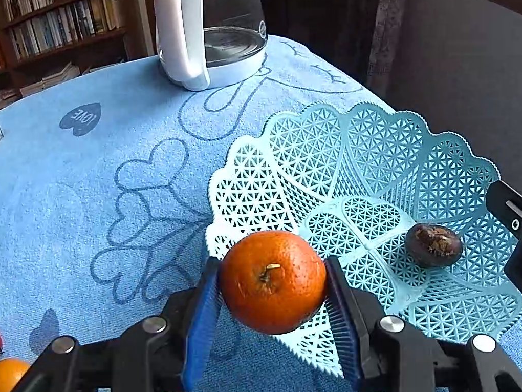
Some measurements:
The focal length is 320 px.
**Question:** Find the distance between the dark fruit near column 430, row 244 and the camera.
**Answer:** 0.183 m

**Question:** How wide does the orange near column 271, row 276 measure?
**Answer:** 0.037 m

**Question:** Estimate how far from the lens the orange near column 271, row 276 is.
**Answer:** 0.099 m

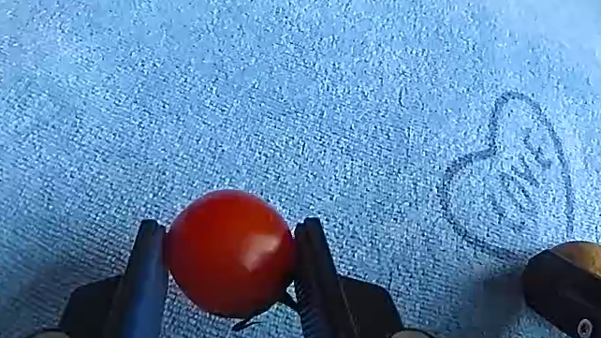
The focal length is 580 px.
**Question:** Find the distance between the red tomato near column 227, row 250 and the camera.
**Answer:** 0.108 m

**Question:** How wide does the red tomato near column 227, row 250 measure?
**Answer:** 0.025 m

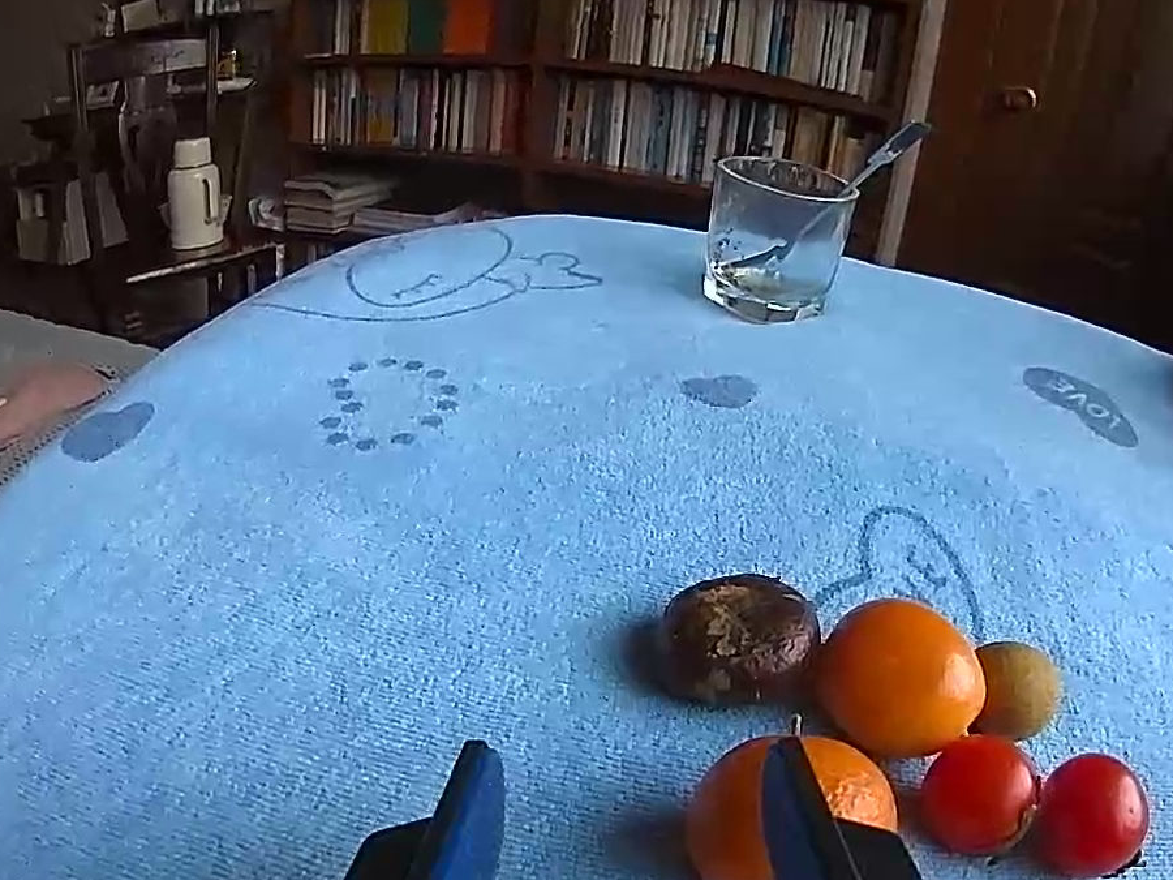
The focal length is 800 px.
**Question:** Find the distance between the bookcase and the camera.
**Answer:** 1.702 m

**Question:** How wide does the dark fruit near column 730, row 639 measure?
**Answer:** 0.038 m

